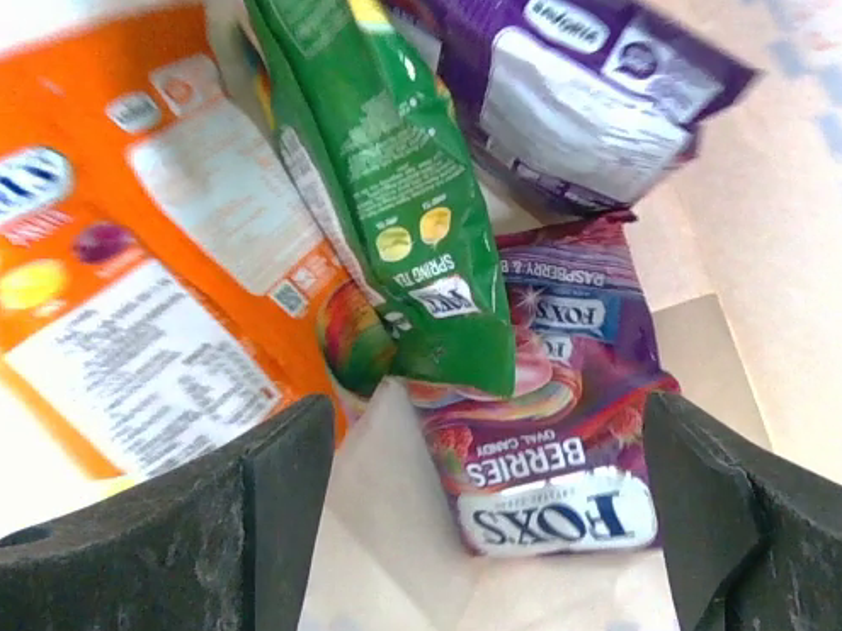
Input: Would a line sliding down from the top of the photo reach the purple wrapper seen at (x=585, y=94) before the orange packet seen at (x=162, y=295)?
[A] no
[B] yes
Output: [B]
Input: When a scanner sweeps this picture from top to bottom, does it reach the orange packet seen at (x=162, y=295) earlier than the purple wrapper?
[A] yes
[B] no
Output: [B]
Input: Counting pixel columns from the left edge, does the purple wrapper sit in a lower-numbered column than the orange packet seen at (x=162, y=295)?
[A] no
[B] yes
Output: [A]
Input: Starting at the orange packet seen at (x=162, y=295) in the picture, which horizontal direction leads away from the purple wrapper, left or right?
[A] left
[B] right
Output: [A]
